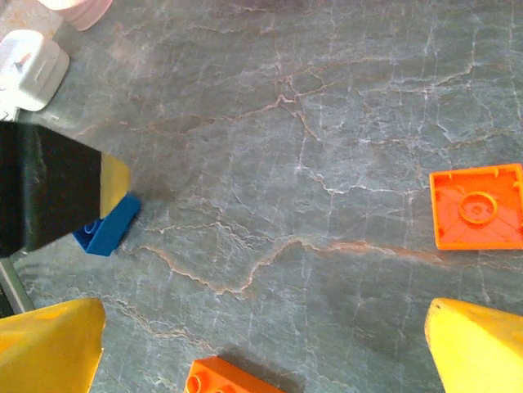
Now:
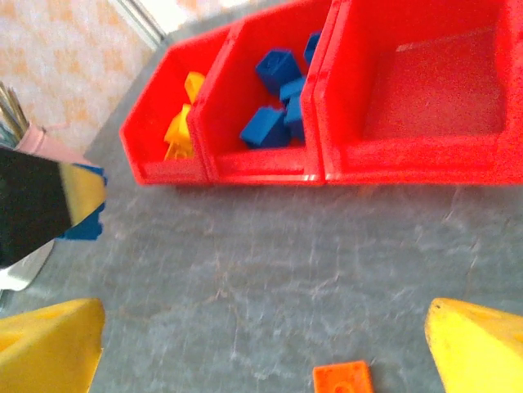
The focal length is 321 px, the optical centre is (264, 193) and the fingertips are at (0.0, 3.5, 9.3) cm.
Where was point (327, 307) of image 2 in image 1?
[449, 108]
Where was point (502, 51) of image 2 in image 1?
out of view
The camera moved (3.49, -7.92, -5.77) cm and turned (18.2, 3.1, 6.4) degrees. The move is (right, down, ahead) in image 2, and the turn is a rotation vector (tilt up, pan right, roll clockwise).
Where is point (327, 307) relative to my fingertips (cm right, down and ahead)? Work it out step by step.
Same point in image 1: (449, 108)
Lens distortion: small
With the camera's turn undone = (449, 108) rotated by (-18.2, -3.1, -6.4) degrees = (415, 195)
Shift in y = 195 - 307 = -112 px
Pixels from centre = 195 - 193 = 2 px
Depth = (focal length × move down - pixels from centre × move ahead) / shift = (321 × (-7.92) - 2 × (-5.77)) / (-112) = (-2542.32 - (-11.54)) / (-112) = -2530.78 / (-112) = 22.6 cm
Right of the camera = (x - centre x) × depth / focal length = (327 - 264) × 22.6 / 321 = 4.4 cm
Down from the camera = (y - centre y) × depth / focal length = (307 - 193) × 22.6 / 321 = 8.0 cm
From the fingertips = (right, down, depth) - fingertips = (4.4, 8.0, 22.6) - (0.0, 3.5, 9.3) = (4.4, 4.5, 13.3) cm
Between the fingers? no
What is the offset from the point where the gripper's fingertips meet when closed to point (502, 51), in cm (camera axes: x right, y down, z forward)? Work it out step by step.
Same point in image 1: out of view, so can't triangulate
Depth ≈ 19.5 cm
Right of the camera ≈ 14.7 cm
Down from the camera ≈ -8.7 cm
From the fingertips = (right, down, depth) - fingertips = (14.7, -8.7, 19.5) - (0.0, 3.5, 9.3) = (14.7, -12.2, 10.2) cm
Between the fingers? no
